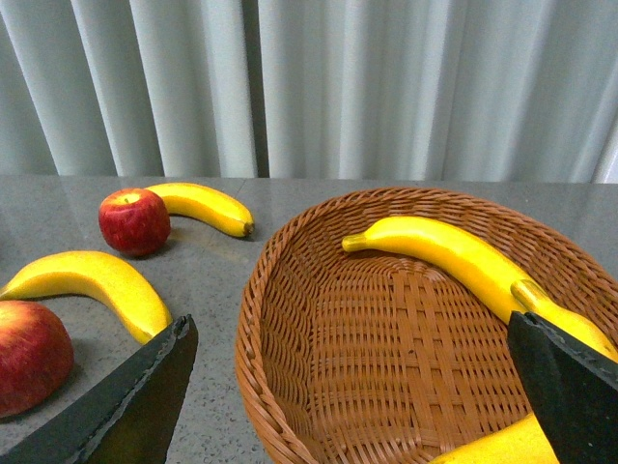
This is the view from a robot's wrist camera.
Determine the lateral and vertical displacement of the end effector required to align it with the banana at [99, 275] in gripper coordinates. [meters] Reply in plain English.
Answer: The in-plane displacement from the gripper axis to the banana at [99, 275] amounts to 0.19 m to the left and 0.12 m down.
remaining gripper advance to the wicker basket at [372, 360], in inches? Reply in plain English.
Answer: For the fingertips to be even with the wicker basket at [372, 360], the arm must advance 5 in.
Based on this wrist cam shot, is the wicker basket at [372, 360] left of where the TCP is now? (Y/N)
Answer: N
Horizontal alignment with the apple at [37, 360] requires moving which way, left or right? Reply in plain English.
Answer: Measured against the claw, the apple at [37, 360] lies left.
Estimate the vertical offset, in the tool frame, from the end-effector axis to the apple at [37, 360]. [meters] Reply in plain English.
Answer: For the arm to point straight at the apple at [37, 360], its up/down shift in the gripper frame is 0.12 m down.
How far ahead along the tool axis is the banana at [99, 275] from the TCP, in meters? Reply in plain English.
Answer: Counting only the direction the gripper points, the banana at [99, 275] is ahead of the jaw tips by 0.19 m.
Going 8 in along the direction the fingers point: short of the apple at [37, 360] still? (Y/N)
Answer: N
